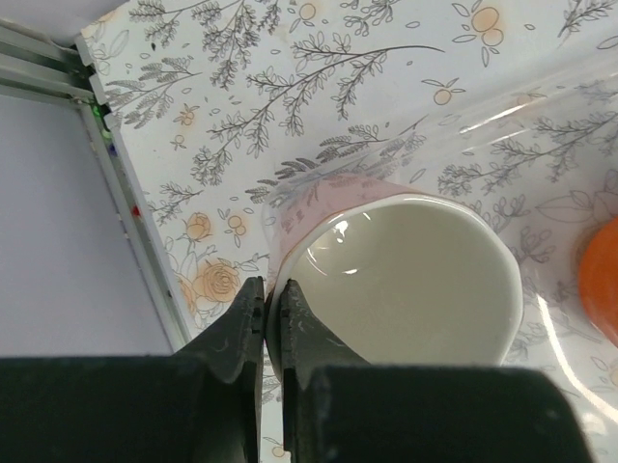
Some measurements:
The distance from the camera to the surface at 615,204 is 22.1 centimeters.
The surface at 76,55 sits 29.1 centimeters from the camera.
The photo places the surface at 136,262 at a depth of 32.6 centimeters.
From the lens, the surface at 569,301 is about 23.2 centimeters away.
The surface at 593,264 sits 20.8 centimeters from the camera.
